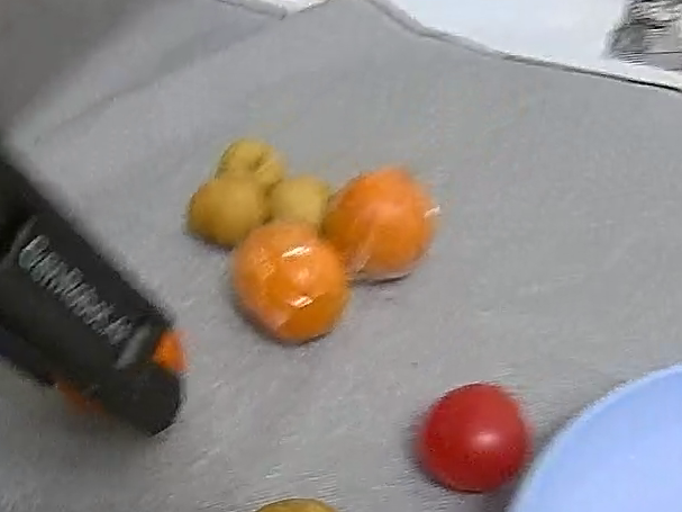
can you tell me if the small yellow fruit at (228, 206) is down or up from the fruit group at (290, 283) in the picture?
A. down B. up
B
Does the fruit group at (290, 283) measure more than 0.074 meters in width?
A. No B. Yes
A
